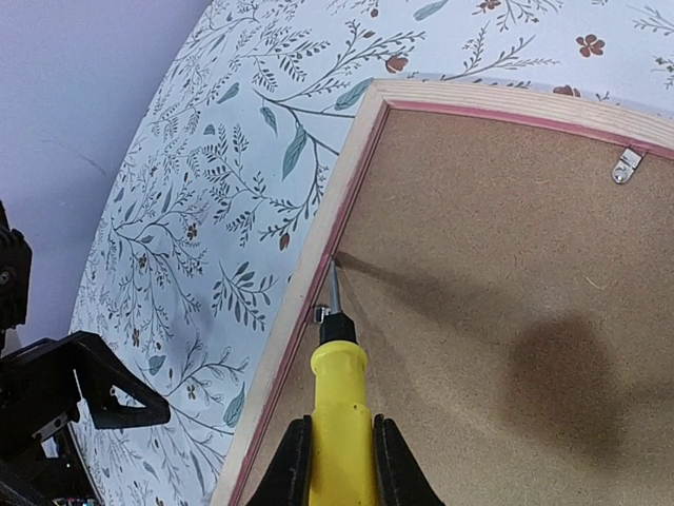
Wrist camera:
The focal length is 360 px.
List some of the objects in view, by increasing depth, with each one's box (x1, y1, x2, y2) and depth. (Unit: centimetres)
metal clip: [612, 148, 642, 184]; 10.8 cm
wooden picture frame: [212, 80, 674, 505]; 16.4 cm
metal clip: [311, 305, 331, 325]; 17.3 cm

